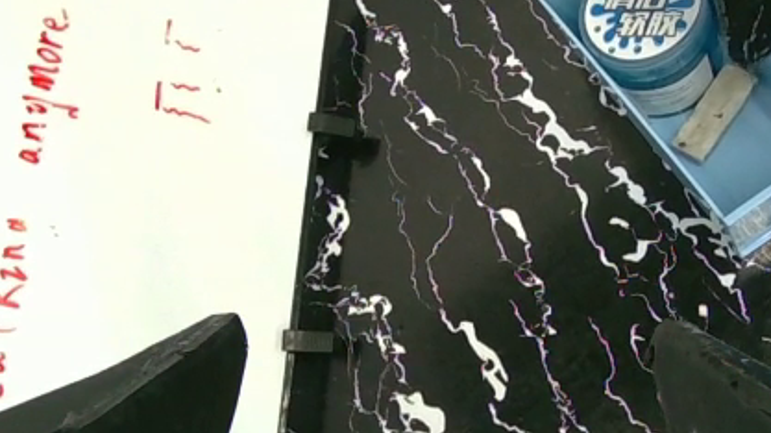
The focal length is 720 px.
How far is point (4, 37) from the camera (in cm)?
41.8
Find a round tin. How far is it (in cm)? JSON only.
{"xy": [646, 21], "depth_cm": 36.0}
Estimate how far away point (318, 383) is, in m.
0.465
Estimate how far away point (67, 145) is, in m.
0.422
